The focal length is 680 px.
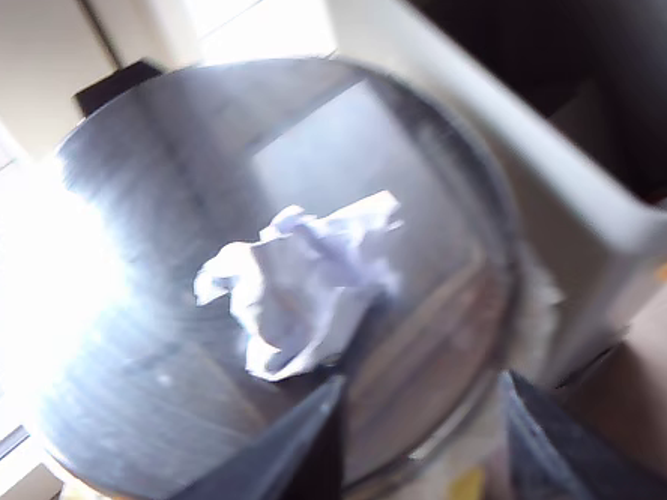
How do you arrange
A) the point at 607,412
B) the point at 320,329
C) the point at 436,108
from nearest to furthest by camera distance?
the point at 320,329, the point at 436,108, the point at 607,412

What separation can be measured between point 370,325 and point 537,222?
7.12 inches

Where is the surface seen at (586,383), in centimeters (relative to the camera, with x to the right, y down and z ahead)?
(37.6, 20.0, 97.9)

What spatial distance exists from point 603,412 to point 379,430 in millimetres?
752

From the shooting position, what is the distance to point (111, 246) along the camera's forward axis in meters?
0.400

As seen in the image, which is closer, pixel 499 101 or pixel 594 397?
pixel 499 101

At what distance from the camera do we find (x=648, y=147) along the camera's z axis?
0.622 metres

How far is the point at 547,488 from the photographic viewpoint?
0.098 m

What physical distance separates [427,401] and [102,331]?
174 millimetres

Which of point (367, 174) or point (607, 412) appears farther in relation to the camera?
point (607, 412)

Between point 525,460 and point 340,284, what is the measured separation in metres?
0.211

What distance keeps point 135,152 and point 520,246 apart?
0.793 feet

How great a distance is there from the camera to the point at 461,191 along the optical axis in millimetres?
390

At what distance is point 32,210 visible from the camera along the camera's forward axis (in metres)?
0.420

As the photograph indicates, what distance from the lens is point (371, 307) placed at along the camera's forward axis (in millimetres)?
356

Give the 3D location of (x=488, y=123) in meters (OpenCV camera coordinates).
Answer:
(0.100, -0.082, 0.432)

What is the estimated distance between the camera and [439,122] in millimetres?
420

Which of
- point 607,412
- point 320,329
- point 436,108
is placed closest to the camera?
point 320,329

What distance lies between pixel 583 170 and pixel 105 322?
27.1 cm

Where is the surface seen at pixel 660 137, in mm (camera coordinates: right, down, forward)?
(299, -104, 598)

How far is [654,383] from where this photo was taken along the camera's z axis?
96.5 centimetres

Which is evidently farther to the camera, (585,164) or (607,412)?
(607,412)

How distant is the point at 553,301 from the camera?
15.08 inches
